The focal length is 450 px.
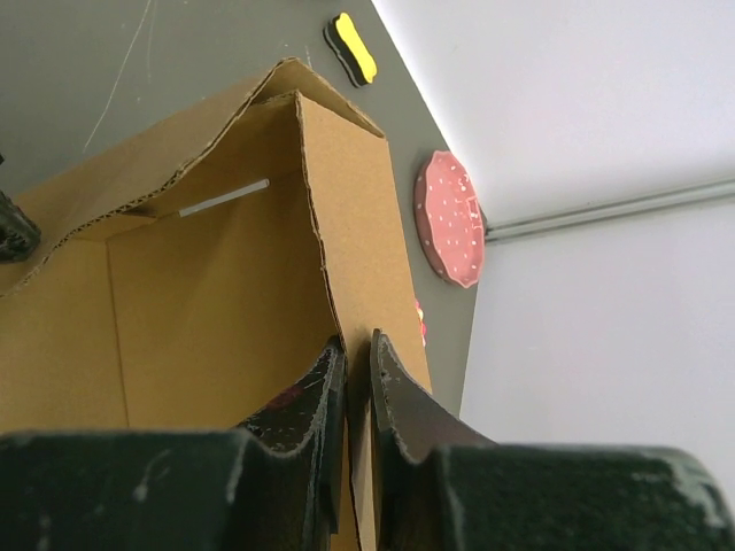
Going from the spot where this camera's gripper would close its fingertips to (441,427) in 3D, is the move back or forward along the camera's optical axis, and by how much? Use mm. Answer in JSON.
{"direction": "back", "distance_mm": 73}

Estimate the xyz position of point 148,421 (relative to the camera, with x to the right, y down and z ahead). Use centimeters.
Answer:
(-11.5, 7.5, 23.4)

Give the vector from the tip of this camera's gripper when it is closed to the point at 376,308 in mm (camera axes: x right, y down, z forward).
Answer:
(7, -11, 1)

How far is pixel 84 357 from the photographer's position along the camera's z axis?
0.233 metres

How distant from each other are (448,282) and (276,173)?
1.547 ft

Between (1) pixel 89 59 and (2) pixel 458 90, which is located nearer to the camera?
(1) pixel 89 59

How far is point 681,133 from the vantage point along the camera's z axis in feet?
2.079

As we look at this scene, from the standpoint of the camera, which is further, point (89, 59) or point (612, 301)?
point (612, 301)

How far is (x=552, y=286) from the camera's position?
0.727 m

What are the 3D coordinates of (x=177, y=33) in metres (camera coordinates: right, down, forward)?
(-0.135, -0.175, 0.316)

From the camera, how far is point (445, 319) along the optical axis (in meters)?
0.613

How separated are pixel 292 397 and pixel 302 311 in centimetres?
10.2

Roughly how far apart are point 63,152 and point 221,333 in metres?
0.140

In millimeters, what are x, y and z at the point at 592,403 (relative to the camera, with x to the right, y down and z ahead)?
(290, 160, 577)

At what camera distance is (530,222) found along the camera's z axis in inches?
32.59

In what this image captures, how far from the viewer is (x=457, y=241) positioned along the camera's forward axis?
66.1 centimetres

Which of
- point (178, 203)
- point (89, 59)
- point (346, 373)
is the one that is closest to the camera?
point (346, 373)

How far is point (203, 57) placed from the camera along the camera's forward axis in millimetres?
333

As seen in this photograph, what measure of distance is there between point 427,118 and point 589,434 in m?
0.481

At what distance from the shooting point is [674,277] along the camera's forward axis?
0.628 meters

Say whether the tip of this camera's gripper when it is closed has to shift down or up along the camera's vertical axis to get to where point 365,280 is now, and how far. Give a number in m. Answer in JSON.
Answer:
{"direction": "up", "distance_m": 0.020}

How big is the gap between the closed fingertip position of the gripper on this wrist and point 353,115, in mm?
79

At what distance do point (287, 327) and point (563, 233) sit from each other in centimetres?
71.2

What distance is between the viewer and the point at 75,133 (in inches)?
9.85

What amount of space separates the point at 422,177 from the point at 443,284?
0.149 meters

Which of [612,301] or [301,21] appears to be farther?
[612,301]

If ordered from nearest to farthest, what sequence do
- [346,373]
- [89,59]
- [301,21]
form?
[346,373] < [89,59] < [301,21]
